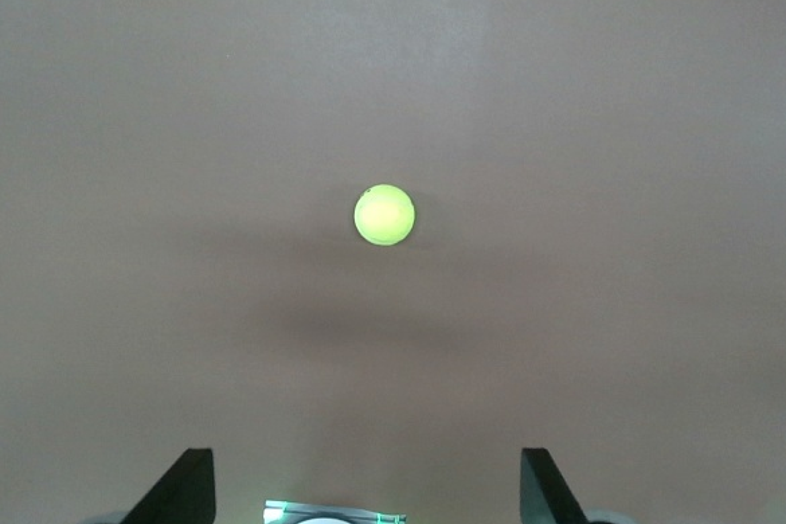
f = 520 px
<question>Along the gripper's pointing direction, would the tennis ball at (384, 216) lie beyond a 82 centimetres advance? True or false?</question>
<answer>false</answer>
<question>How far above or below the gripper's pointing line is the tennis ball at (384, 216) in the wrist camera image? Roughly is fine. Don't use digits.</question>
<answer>seven centimetres up</answer>
